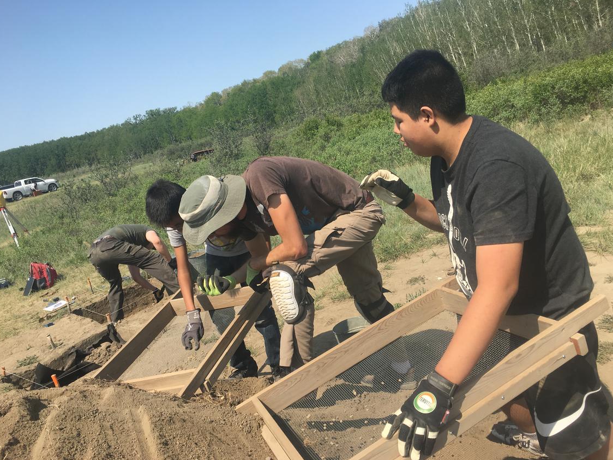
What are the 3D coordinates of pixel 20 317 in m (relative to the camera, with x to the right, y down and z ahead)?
(-5.21, 1.59, 7.85)

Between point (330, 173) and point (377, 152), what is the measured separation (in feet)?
37.6

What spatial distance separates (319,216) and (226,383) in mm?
1379

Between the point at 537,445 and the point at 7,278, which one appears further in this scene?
the point at 7,278

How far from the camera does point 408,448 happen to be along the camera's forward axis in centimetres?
126

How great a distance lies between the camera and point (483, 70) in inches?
1155

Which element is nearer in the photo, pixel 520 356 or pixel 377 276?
pixel 520 356

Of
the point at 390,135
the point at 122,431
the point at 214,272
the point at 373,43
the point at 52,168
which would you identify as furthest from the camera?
the point at 52,168

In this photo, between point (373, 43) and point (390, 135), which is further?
point (373, 43)

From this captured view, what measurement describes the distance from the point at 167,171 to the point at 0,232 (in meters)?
9.92

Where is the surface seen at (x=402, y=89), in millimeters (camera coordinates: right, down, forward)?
(325, -476, 1466)

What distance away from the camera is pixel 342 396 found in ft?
7.31

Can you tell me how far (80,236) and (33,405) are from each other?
13.9m

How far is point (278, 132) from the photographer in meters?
40.8

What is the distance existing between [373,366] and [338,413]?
11.6 inches

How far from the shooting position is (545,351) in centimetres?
143

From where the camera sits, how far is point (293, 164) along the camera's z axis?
103 inches

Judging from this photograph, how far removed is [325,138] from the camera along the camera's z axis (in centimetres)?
2607

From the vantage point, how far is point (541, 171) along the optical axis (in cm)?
136

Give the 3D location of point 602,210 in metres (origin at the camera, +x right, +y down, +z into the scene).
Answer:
(3.19, -0.21, 4.65)

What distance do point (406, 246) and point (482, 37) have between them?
37.2 m

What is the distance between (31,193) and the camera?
3457cm

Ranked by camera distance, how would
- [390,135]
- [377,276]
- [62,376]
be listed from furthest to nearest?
1. [390,135]
2. [62,376]
3. [377,276]
